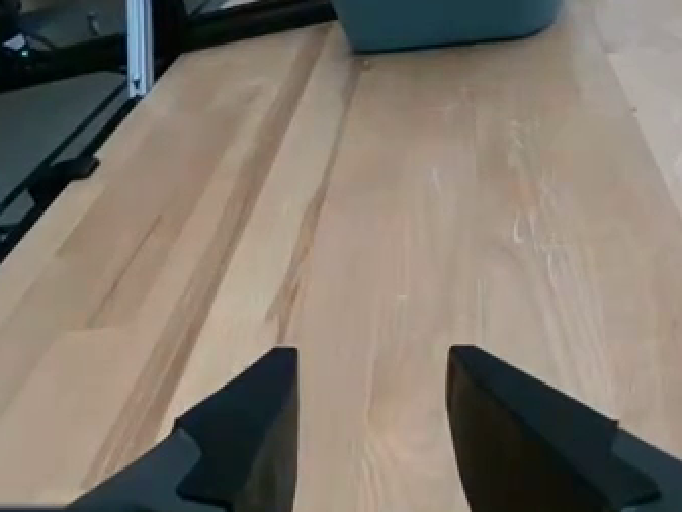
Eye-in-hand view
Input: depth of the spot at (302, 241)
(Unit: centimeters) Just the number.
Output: 37.4
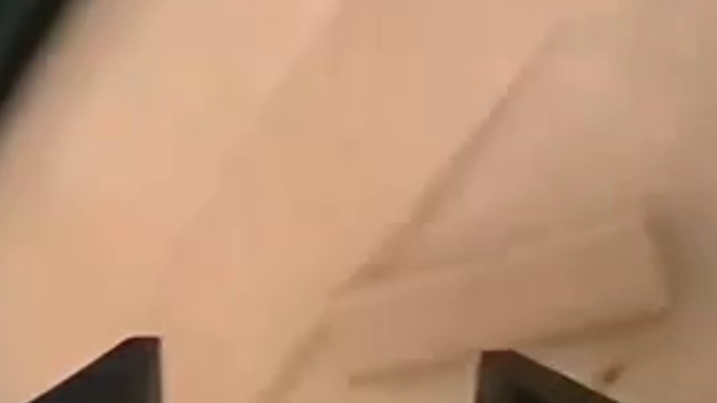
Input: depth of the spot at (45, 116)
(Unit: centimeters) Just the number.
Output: 24.5
